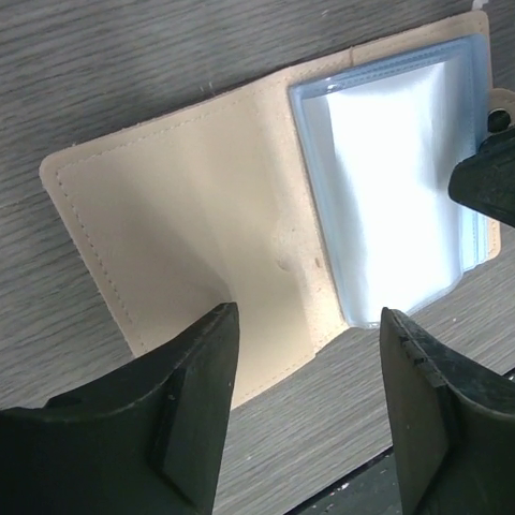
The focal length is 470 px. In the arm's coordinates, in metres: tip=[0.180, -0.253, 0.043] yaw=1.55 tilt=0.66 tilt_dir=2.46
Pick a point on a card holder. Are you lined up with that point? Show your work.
Card holder: pixel (180, 195)
Going straight down, the gripper lands at: (277, 286)
Offset right in the image ≈ -0.032 m
Offset up in the image ≈ 0.037 m
Image right, in the arm's axes = (cos(yaw), sin(yaw)) = (cos(1.55), sin(1.55)) = (0.021, 1.000)
Image up, in the arm's axes = (-sin(yaw), cos(yaw)) = (-1.000, 0.021)
Move = offset right × image right + offset up × image up = -0.032 × (0.021, 1.000) + 0.037 × (-1.000, 0.021) = (-0.038, -0.031) m
Target = tip + move = (0.180, -0.253) + (-0.038, -0.031) = (0.142, -0.284) m
Length of the move = √((-0.038)² + (-0.031)²) = 0.049 m
Lined up (within 0.02 m)? 0.049 ≥ 0.02, so no
